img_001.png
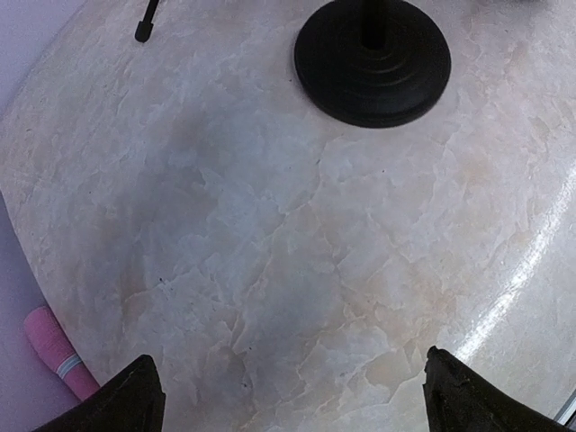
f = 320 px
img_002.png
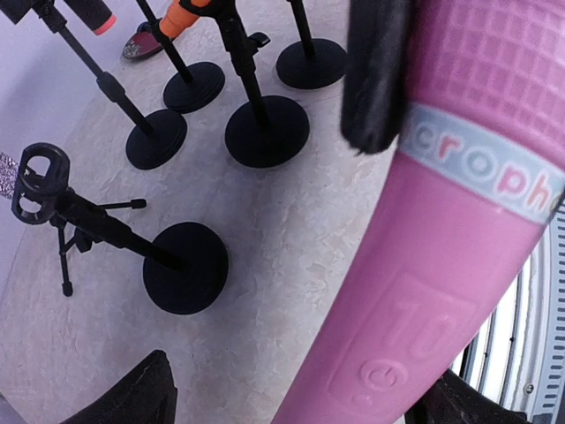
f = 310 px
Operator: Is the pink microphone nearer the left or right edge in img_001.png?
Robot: left
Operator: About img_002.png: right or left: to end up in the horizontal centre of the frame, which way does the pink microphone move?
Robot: left
